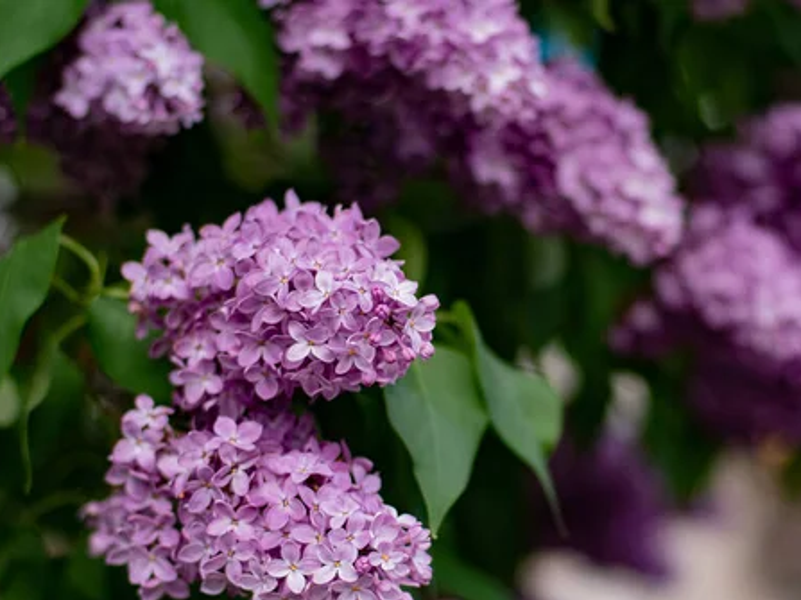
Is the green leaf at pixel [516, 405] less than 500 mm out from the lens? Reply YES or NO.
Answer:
NO.
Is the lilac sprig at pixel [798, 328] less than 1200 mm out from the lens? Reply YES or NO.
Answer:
YES.
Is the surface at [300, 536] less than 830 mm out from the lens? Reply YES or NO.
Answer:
YES.
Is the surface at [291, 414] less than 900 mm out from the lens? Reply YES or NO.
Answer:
YES.
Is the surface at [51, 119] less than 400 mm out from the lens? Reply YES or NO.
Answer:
NO.
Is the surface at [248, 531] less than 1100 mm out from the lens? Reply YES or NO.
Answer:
YES.
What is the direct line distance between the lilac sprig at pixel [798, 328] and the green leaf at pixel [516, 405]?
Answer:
That's roughly 192 mm.
